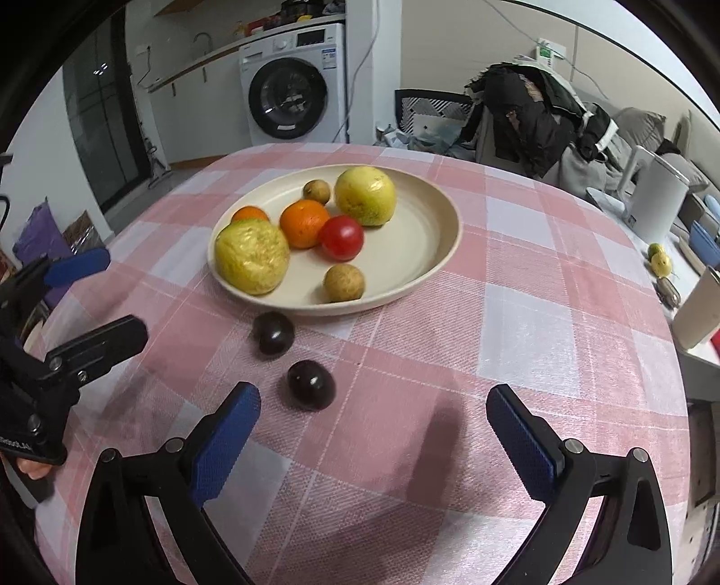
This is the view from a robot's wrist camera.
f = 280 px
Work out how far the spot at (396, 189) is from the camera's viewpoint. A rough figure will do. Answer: About 246 mm
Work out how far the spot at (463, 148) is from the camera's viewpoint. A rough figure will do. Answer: About 1215 mm
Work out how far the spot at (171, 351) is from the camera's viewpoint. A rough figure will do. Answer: About 149 mm
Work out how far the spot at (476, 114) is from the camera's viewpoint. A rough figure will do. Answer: About 1015 mm
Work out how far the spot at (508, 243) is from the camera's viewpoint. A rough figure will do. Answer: About 215 mm
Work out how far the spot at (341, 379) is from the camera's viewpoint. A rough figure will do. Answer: About 141 mm
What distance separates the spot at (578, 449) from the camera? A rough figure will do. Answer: About 56 mm
